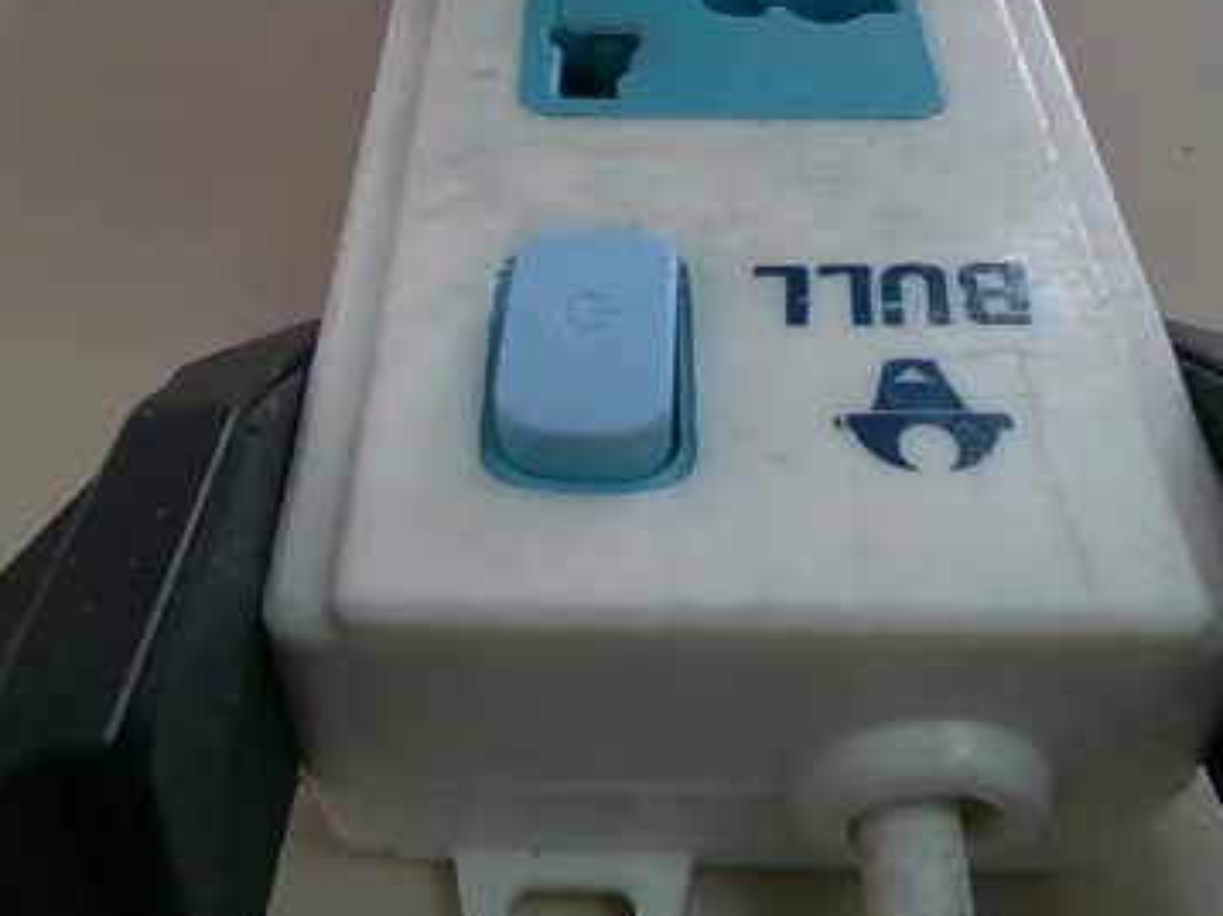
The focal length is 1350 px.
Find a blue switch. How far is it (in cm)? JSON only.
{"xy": [582, 394], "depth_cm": 8.0}
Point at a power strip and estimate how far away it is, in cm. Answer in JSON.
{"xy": [756, 497], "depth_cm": 7.9}
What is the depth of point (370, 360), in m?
0.088
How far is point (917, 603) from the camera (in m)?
0.074
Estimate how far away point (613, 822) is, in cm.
8.8
